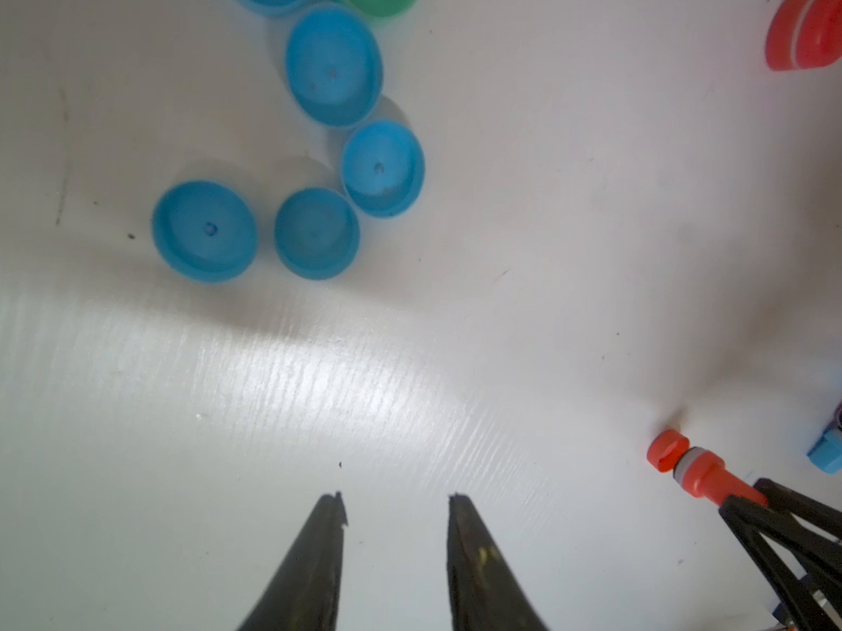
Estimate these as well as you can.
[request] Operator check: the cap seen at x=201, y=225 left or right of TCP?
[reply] left
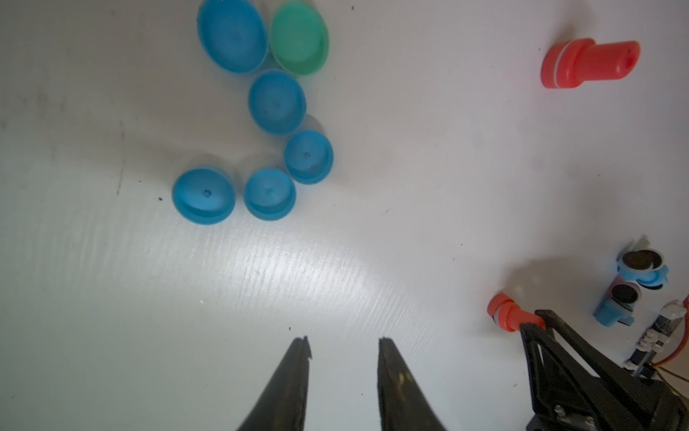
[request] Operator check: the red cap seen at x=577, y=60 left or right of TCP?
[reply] right
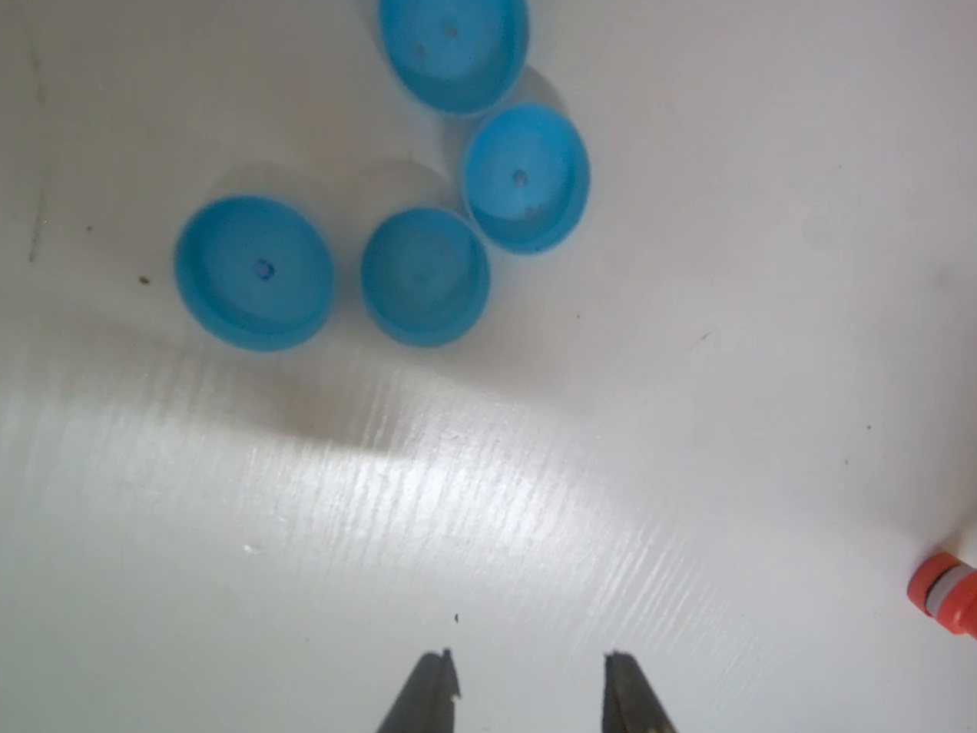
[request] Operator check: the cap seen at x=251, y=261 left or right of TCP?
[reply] left
